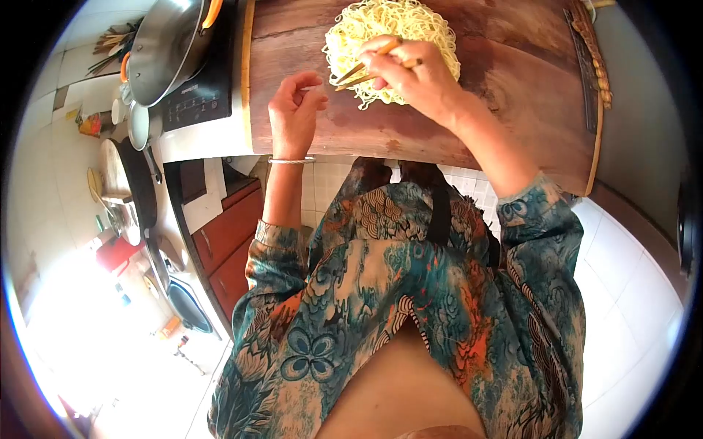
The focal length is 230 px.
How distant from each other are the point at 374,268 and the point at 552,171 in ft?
1.403

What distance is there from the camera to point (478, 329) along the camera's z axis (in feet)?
0.501

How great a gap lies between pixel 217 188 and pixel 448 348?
3.631ft

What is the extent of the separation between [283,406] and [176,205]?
0.867 meters

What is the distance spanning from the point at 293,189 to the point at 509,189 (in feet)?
0.852

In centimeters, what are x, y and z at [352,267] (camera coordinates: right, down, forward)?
(0.1, 4.8, 24.2)

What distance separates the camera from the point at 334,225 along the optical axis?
1.208ft

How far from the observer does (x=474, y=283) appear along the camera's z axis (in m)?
0.196

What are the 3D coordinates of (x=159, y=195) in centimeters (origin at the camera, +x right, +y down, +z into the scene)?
(-73.3, -10.5, 61.6)

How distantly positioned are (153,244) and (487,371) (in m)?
1.145

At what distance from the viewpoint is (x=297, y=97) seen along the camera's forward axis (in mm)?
271

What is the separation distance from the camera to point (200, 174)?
2.601 ft

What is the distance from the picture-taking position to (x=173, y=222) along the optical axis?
66.6 cm

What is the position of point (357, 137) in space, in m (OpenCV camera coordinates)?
(0.010, -0.159, 0.396)

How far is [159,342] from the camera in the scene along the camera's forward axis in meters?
0.848

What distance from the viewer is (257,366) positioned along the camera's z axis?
0.509 feet

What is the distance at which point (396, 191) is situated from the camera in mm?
362

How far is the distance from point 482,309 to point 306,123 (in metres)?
0.276
